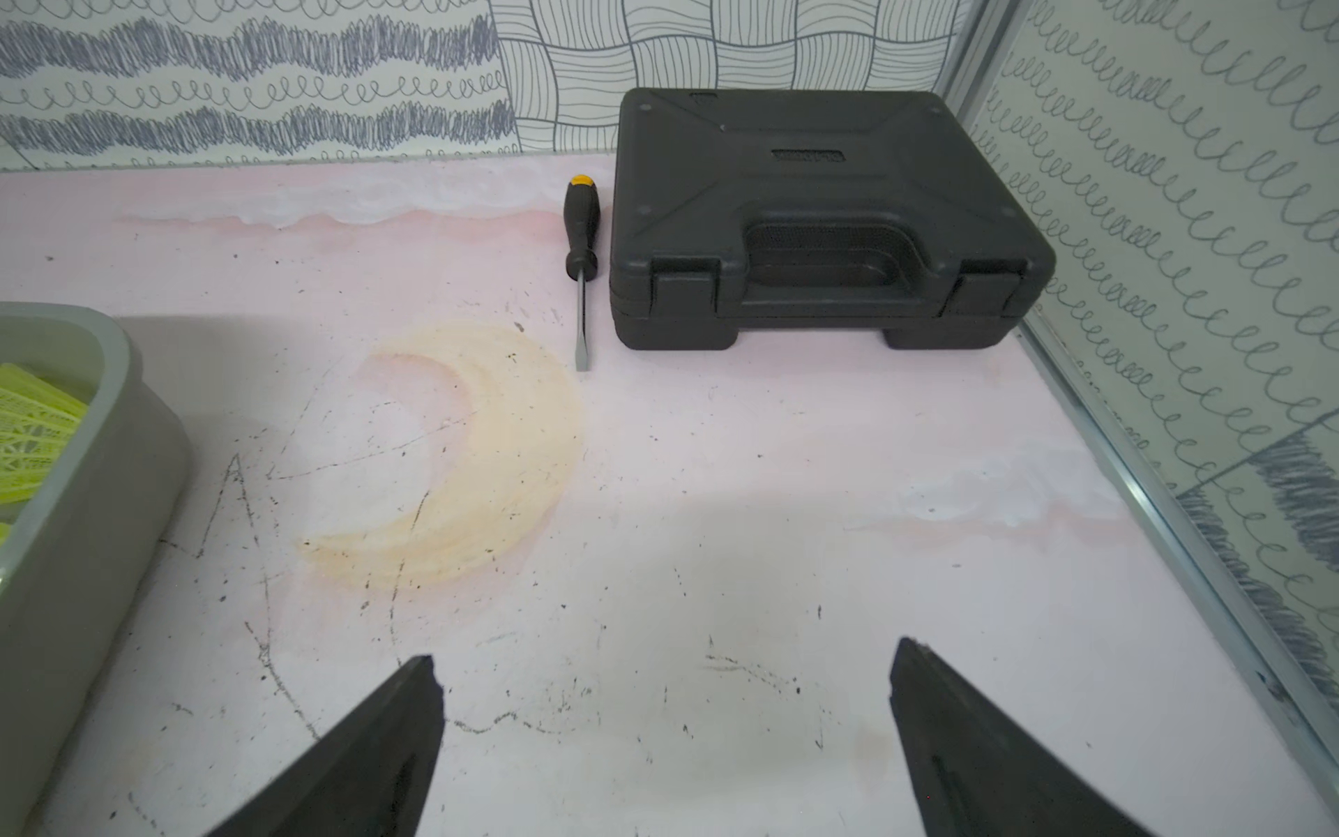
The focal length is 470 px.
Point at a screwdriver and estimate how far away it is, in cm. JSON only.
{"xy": [582, 240], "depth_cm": 30.8}
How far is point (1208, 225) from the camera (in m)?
0.26
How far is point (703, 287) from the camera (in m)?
0.23
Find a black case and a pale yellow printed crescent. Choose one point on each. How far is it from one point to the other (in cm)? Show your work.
Black case: pixel (819, 217), depth ≈ 25.0 cm
Pale yellow printed crescent: pixel (471, 449), depth ≈ 24.1 cm
Gap in the image plane ≈ 21.5 cm
Depth gap = 25.0 - 24.1 = 0.9 cm
Distance = √(gap in the image plane² + depth gap²) = √(21.5² + 0.9²) = 21.5 cm
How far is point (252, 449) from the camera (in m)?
0.24
